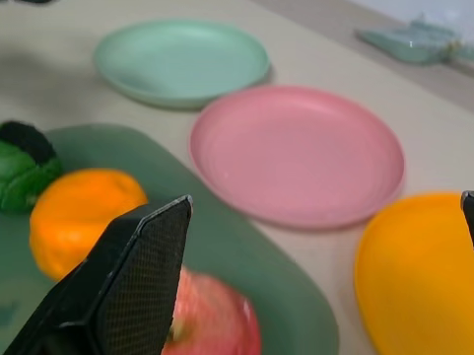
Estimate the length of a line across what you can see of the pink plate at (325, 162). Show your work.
Real span: about 19.5 cm
Opposite edges: (192, 135), (402, 178)
Apparent span = sqrt((402 - 192)^2 + (178 - 135)^2) = 214 px
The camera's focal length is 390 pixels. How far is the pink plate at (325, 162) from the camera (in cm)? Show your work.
Distance = focal length * real span / apparent span = 390 * 19.5 / 214 = 35.5 cm
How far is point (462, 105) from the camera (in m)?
0.50
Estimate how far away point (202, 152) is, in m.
0.35
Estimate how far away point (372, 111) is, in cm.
45.4
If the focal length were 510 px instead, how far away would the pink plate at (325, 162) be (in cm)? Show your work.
Distance = focal length * real span / apparent span = 510 * 19.5 / 214 = 46.5 cm
